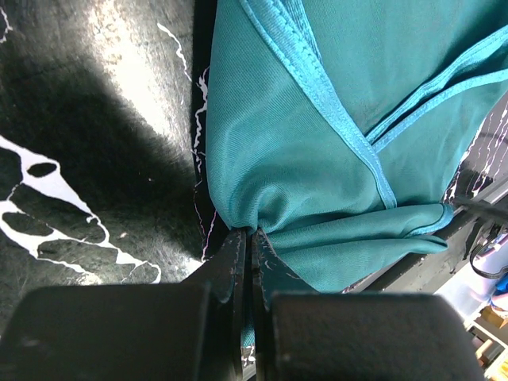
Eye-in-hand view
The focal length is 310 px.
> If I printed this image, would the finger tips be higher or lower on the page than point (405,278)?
In the image, the finger tips appear higher than point (405,278).
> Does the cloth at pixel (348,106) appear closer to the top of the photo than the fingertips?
Yes.
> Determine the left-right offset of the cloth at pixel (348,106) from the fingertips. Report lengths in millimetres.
Probably 48 mm to the right.
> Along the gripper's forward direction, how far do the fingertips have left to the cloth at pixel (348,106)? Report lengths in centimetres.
5.0 cm in the pointing direction.
